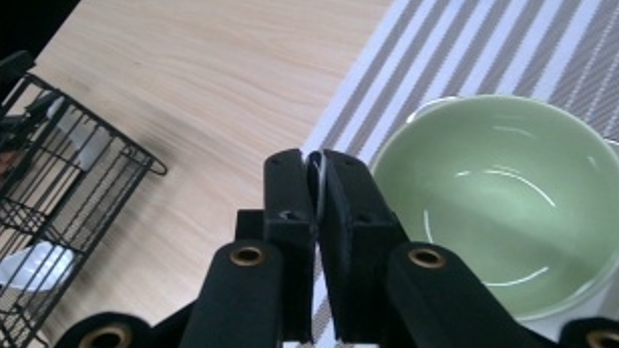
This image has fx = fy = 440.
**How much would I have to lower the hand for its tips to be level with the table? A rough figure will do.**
206 millimetres.

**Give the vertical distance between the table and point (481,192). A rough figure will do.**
17 millimetres.

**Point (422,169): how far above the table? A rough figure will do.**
43 millimetres.

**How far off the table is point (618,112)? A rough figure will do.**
0 millimetres.

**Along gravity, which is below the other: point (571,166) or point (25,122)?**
Point (571,166).

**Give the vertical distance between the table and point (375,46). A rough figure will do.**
0 millimetres.

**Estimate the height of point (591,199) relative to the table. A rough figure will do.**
45 millimetres.

